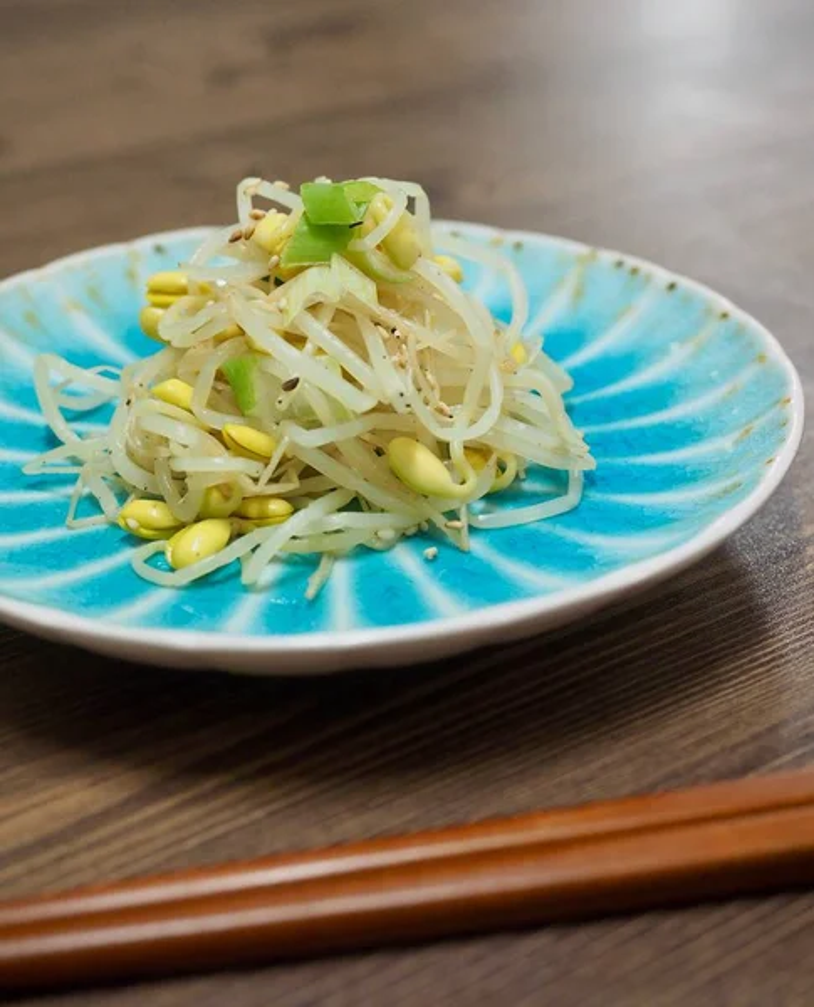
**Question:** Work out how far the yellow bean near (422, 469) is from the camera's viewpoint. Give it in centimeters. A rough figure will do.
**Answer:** 27 centimeters

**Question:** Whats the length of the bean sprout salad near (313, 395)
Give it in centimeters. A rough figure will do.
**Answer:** 9 centimeters

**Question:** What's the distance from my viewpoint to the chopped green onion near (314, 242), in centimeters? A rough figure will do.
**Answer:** 27 centimeters

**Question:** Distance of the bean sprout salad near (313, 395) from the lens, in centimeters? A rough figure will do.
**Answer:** 27 centimeters

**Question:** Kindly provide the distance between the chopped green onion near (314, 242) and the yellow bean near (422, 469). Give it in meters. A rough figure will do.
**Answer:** 0.04 meters

